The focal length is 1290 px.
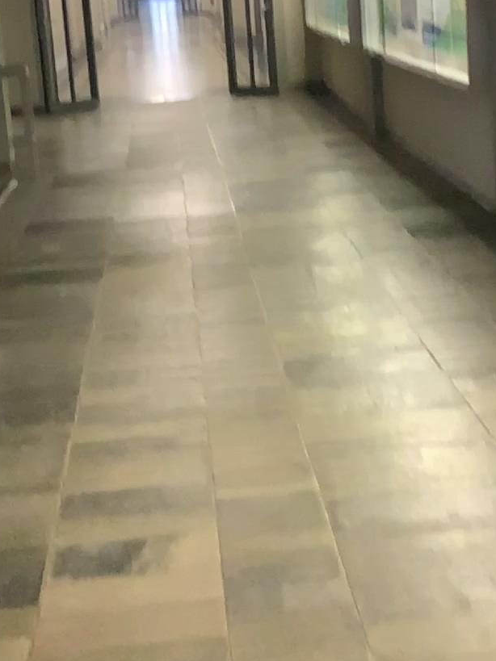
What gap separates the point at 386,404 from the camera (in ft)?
14.2

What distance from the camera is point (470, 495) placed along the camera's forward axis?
12.0 feet

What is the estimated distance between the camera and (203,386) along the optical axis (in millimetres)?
4571

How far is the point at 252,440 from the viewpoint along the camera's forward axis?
13.6 ft

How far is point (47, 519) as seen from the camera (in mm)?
3689

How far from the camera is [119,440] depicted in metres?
4.20
